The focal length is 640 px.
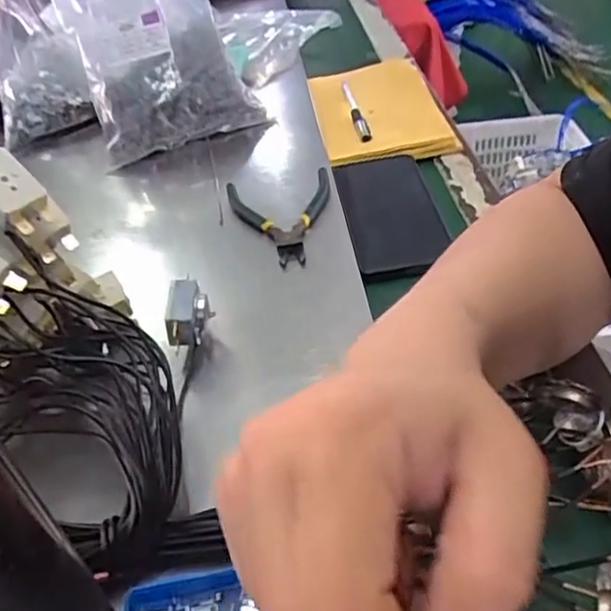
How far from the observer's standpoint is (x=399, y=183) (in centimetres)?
63.3

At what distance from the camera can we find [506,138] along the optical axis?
172.6cm

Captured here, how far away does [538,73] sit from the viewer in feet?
8.042

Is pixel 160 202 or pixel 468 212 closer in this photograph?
pixel 468 212

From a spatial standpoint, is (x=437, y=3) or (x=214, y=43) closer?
(x=214, y=43)

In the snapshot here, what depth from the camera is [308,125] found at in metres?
0.780

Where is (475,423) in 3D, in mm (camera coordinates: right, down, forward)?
(45, 31, 170)

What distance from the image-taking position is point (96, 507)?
419 mm

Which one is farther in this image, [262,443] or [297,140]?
[297,140]

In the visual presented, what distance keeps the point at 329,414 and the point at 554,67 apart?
110.59 inches

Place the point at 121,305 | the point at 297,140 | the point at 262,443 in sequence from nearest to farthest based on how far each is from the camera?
1. the point at 262,443
2. the point at 121,305
3. the point at 297,140

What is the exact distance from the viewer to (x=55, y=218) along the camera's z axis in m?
0.353

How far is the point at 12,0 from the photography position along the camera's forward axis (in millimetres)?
738

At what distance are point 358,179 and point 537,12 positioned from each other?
2355 millimetres

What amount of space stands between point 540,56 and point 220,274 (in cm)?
214.7

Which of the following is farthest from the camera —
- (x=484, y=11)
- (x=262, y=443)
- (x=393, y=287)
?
(x=484, y=11)

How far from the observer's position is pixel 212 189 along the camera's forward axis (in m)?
0.696

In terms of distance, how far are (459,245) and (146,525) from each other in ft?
0.708

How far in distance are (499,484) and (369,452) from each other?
0.118 feet

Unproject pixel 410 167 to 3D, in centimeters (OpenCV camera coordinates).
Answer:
(10.4, -13.6, 62.9)

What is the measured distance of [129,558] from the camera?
30.4 cm

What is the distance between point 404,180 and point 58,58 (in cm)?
38.7

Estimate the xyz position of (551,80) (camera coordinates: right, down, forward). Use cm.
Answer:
(96.2, -88.0, 249.4)
